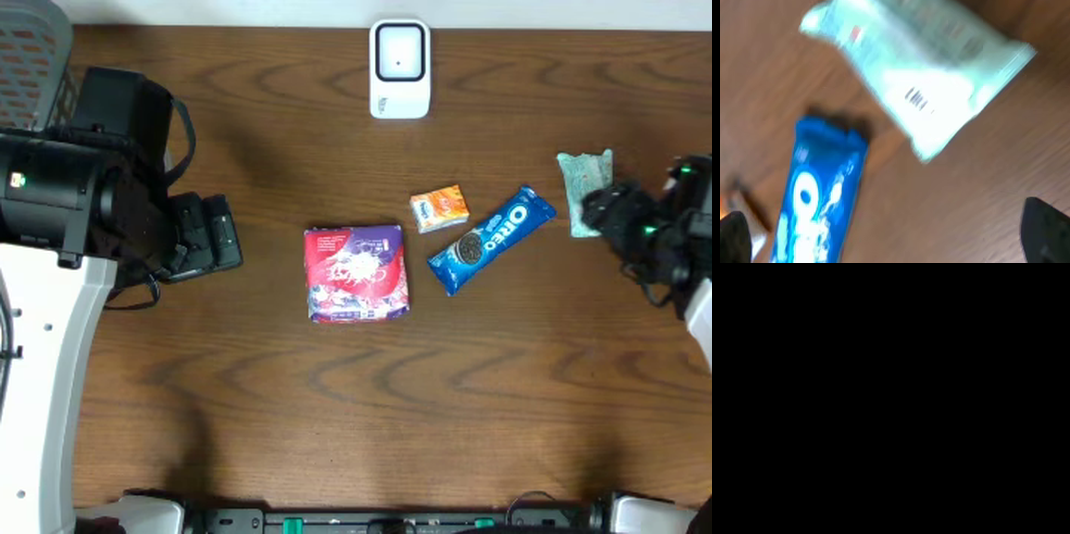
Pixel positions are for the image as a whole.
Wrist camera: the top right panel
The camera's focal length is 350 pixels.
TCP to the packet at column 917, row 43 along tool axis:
13.6 cm
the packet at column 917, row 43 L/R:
right
